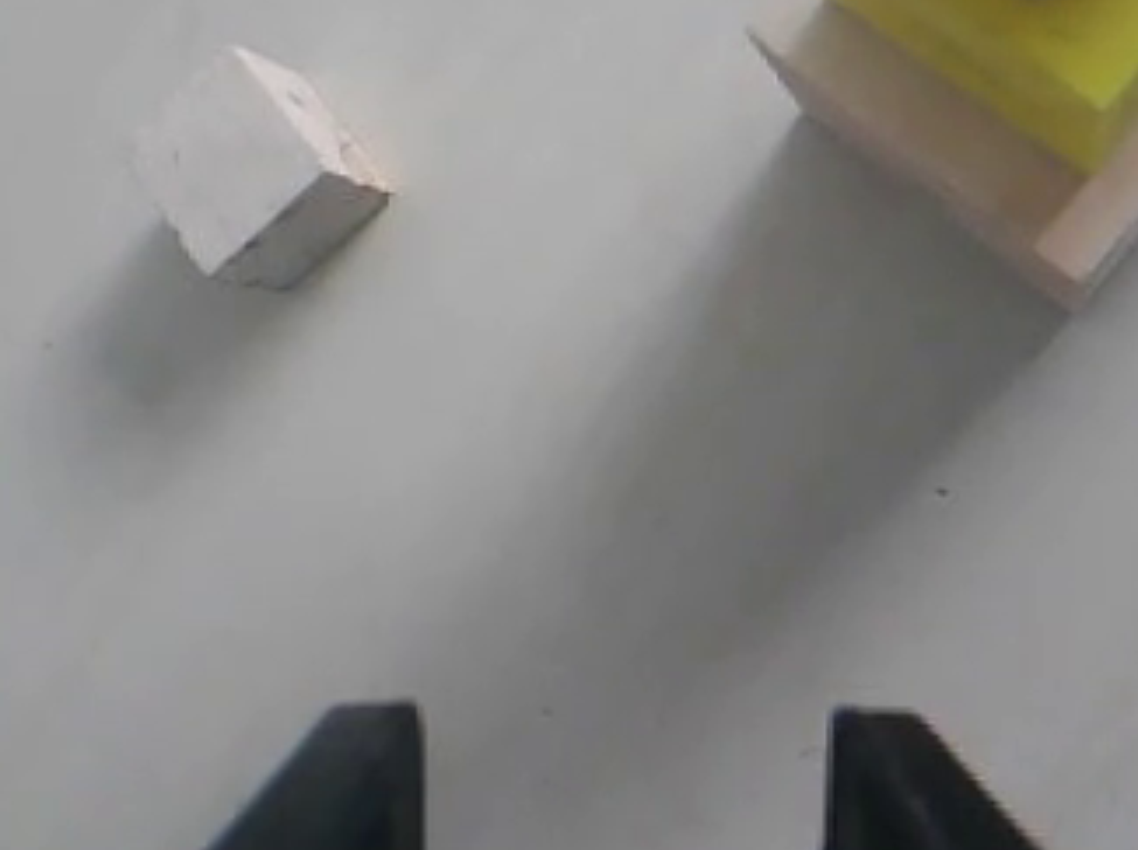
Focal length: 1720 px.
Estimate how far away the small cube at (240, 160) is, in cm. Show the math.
Actual size ~ 5.2 cm
Endpoints: (182, 92), (323, 257)
Apparent size = sqrt((323 - 182)**2 + (257 - 92)**2) = 217 px
Depth = focal length * actual size / apparent size = 1720 * 5.2 / 217 = 41.2 cm
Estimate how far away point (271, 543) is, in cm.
43.4
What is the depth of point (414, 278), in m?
0.427
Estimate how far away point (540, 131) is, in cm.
42.0
